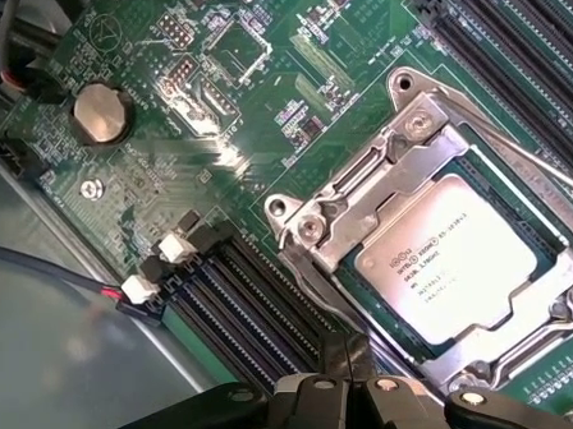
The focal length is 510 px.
What's the camera depth reading for the green motherboard at (282,69) (meters)? Digits only.
0.161
Depth comparison between the point at (109,100) and the cpu at (449,272): which is farther?
point at (109,100)
Of the two, the point at (49,54) and the point at (395,54), which is closest to the camera?
point at (395,54)
